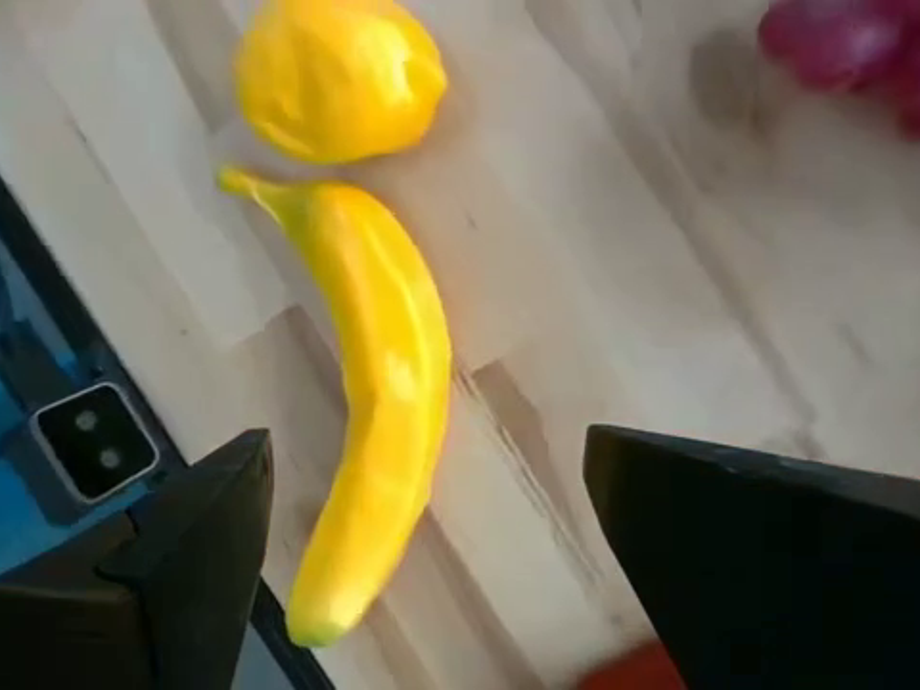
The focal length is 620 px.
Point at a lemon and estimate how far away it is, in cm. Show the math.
Location: (332, 77)
Endpoints: (236, 82), (447, 82)
Apparent size = 447 - 236 = 211 px
True size ≈ 6.2 cm
Distance = focal length · true size / apparent size = 620 · 6.2 / 211 = 18.2 cm
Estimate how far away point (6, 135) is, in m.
0.268
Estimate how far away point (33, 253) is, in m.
0.282
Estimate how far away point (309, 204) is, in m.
0.202
